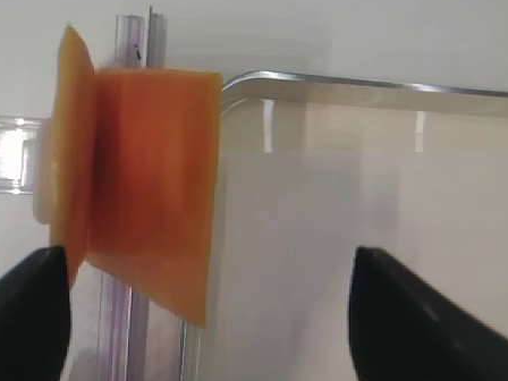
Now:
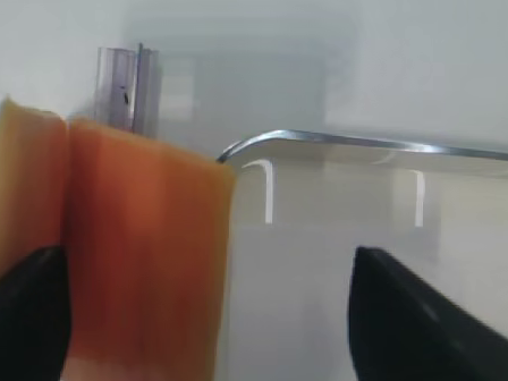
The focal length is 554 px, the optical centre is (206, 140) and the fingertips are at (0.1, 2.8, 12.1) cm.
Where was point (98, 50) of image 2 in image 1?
[115, 17]
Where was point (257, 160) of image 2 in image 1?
[246, 98]
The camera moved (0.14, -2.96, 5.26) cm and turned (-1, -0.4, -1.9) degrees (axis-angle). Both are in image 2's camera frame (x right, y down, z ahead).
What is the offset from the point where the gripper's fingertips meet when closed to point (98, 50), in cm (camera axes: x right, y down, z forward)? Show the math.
Match in image 1: (115, 17)
Lens distortion: small
Corrected for the turn = (115, 17) rotated by (1, 0.4, 1.9) degrees = (123, 4)
Parallax in y = 4 − 50 = -46 px
Pixels from centre = 4 − 140 = -136 px
Depth = (focal length × move down − pixels from centre × move ahead) / parallax = (554 × (-2.96) − (-136) × 5.26) / (-46) = (-1639.84 − (-715.36)) / (-46) = -924.48 / (-46) = 20.1 cm
Right of the camera = (x − centre x) × depth / focal length = (98 − 206) × 20.1 / 554 = -3.9 cm
Down from the camera = (y − centre y) × depth / focal length = (50 − 140) × 20.1 / 554 = -3.3 cm
From the fingertips = (right, down, depth) − fingertips = (-3.9, -3.3, 20.1) − (0.1, 2.8, 12.1) = (-4.0, -6.1, 8.0) cm
Between the fingers? no
